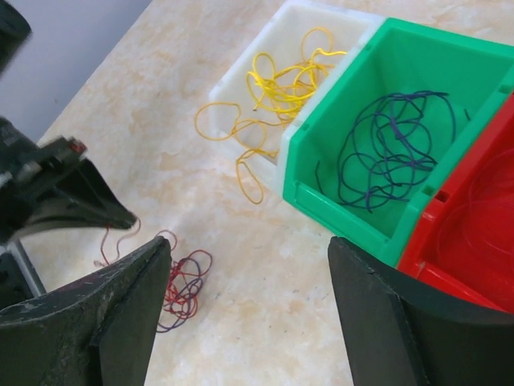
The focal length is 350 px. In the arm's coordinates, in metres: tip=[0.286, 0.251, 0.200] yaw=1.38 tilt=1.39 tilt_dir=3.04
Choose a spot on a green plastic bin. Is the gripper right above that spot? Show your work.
Green plastic bin: at (414, 58)
Going straight down, the gripper lands at: (343, 314)
Offset right in the image ~ 0.100 m
Offset up in the image ~ 0.196 m
Image right, in the arm's axes = (cos(yaw), sin(yaw)) = (cos(1.38), sin(1.38)) = (0.190, 0.982)
Image up, in the arm's axes = (-sin(yaw), cos(yaw)) = (-0.982, 0.190)
Move = offset right * image right + offset up * image up = 0.100 * (0.190, 0.982) + 0.196 * (-0.982, 0.190) = (-0.173, 0.135) m
Target = tip + move = (0.286, 0.251) + (-0.173, 0.135) = (0.113, 0.386) m
Distance to move = sqrt((-0.173)**2 + 0.135**2) = 0.219 m
Lined up (within 0.02 m)? 0.219 >= 0.02, so no
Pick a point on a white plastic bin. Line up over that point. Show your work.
White plastic bin: at (303, 15)
Going straight down, the gripper lands at: (343, 314)
Offset right in the image ~ 0.010 m (measured in the arm's xy plane; from this camera angle, the point appears left of the landing spot)
Offset up in the image ~ 0.287 m
Image right, in the arm's axes = (cos(yaw), sin(yaw)) = (cos(1.38), sin(1.38)) = (0.190, 0.982)
Image up, in the arm's axes = (-sin(yaw), cos(yaw)) = (-0.982, 0.190)
Move = offset right * image right + offset up * image up = 0.010 * (0.190, 0.982) + 0.287 * (-0.982, 0.190) = (-0.280, 0.064) m
Target = tip + move = (0.286, 0.251) + (-0.280, 0.064) = (0.006, 0.315) m
Distance to move = sqrt((-0.280)**2 + 0.064**2) = 0.287 m
Lined up before moving (within 0.02 m)? 0.287 >= 0.02, so no
